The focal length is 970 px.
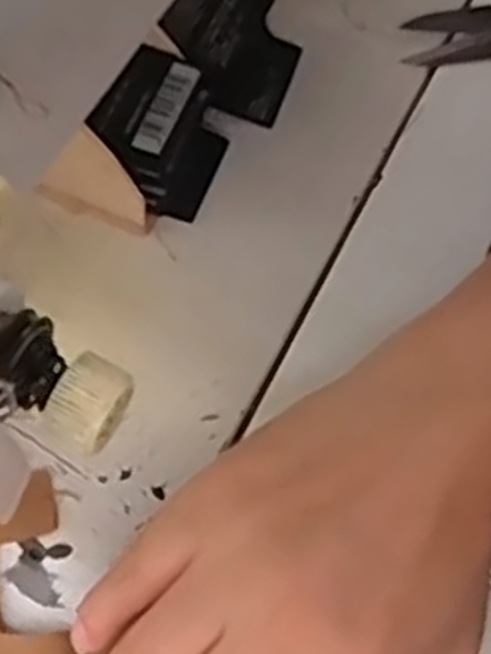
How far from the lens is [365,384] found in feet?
0.922

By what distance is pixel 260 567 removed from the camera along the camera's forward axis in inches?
9.90

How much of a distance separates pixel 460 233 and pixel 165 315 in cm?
11.0

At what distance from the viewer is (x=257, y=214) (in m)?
0.349

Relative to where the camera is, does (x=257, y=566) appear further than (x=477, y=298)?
No

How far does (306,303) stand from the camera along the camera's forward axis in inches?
13.57

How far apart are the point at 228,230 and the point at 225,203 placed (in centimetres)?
1.0

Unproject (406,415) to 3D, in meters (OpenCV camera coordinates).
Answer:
(0.045, 0.025, 0.273)

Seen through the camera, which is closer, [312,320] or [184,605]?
[184,605]

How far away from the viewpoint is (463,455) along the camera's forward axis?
270mm

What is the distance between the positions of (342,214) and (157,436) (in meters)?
0.104

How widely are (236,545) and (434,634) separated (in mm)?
55

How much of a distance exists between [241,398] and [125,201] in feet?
0.251

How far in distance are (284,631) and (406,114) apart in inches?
7.83

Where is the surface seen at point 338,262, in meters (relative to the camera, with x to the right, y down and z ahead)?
(0.032, -0.022, 0.345)

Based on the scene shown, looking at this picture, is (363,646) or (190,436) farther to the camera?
(190,436)

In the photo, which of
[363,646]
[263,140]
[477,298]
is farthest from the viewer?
[263,140]

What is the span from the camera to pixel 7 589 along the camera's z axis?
30.5cm

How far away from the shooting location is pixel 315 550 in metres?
0.252

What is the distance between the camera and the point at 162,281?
0.340 meters

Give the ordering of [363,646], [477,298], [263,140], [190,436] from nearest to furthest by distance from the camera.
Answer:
[363,646] < [477,298] < [190,436] < [263,140]

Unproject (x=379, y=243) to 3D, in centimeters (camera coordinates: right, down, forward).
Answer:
(4.7, -2.9, 34.8)

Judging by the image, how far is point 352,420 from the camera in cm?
27.3
